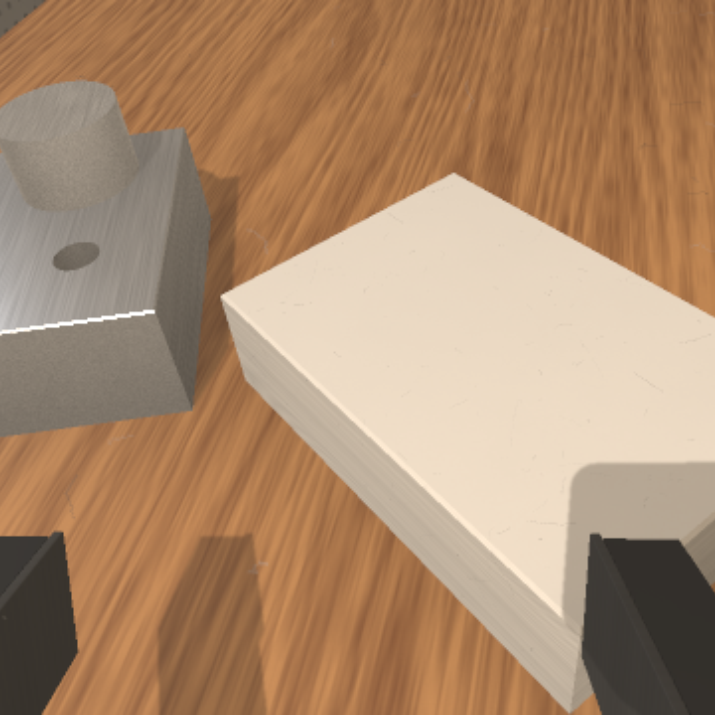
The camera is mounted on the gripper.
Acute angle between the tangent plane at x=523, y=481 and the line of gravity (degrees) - 90 deg
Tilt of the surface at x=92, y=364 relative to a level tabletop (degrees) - 90 deg
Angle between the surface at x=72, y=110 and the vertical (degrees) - 90 deg
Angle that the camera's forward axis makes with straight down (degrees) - 47 deg
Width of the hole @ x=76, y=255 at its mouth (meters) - 0.012 m
